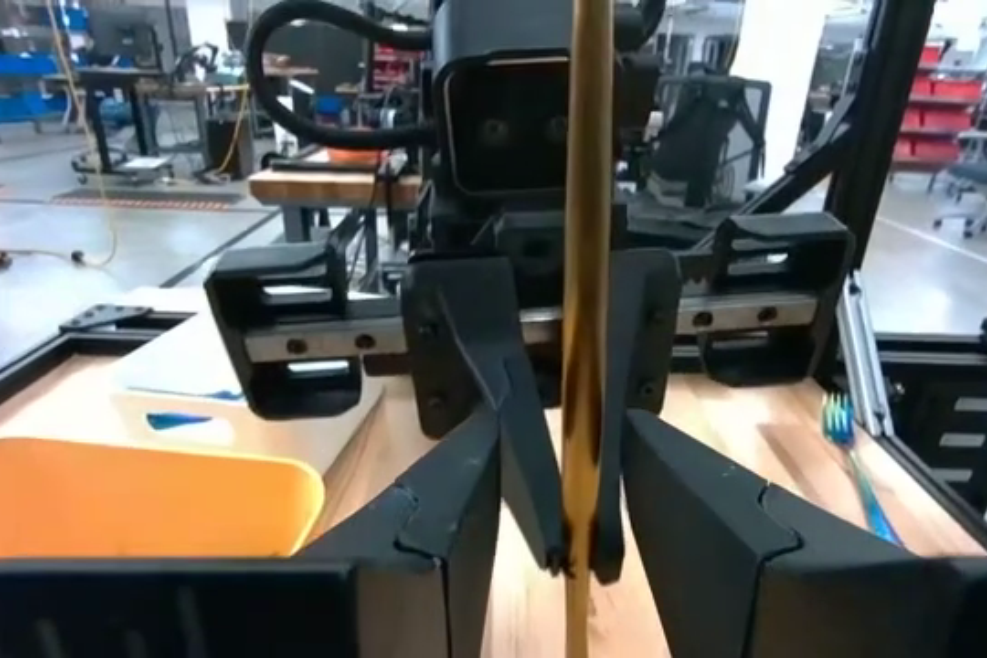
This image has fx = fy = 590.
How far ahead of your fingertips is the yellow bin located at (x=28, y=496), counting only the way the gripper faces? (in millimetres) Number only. 171
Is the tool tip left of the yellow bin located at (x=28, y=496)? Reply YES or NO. NO
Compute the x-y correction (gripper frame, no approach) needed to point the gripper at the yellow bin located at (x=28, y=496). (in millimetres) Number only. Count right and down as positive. -274, 136
